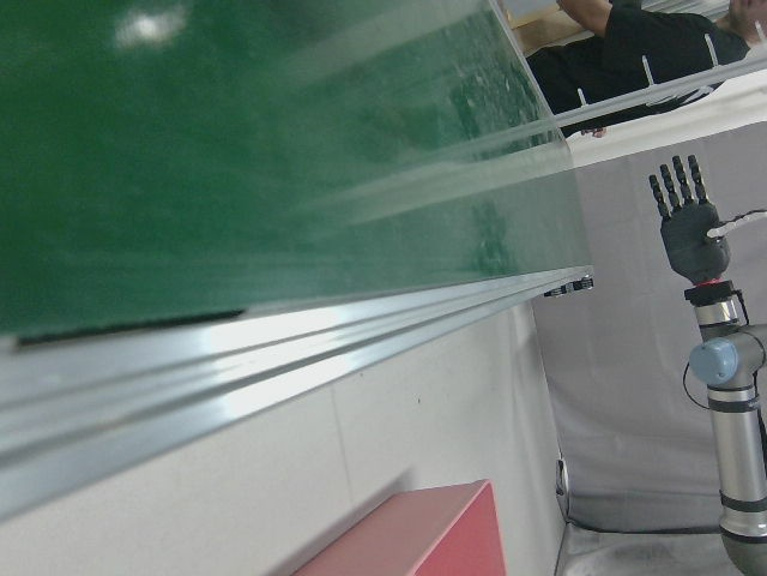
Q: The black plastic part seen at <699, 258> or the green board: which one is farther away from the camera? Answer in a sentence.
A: In terms of distance to the camera, between the black plastic part seen at <699, 258> and the green board the larger belongs to the black plastic part.
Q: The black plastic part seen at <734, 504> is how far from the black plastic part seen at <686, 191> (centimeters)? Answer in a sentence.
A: The distance separating the black plastic part seen at <686, 191> and the black plastic part seen at <734, 504> is roughly 61.4 cm.
